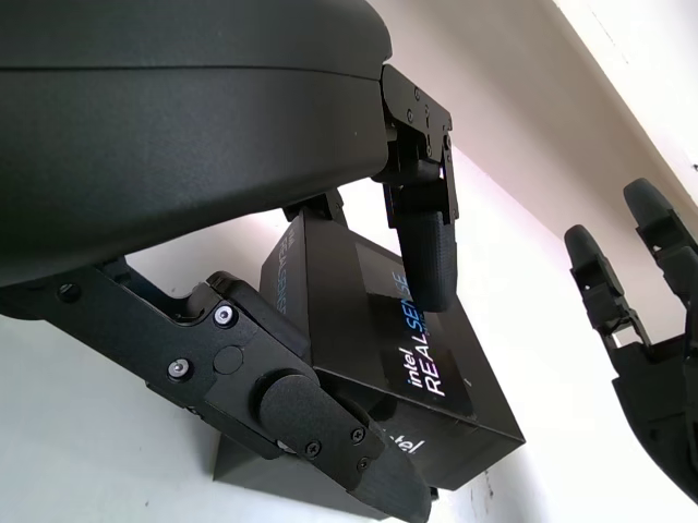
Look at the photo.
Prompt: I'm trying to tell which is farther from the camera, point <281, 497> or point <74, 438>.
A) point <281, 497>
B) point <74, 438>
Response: A)

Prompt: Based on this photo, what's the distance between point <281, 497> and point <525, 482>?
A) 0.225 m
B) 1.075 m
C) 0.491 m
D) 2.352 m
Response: A)

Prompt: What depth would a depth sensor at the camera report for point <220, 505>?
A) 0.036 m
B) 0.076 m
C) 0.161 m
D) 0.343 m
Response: C)

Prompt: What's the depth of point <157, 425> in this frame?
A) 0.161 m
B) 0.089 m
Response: A)

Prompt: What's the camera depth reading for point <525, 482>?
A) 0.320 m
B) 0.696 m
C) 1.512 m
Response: A)

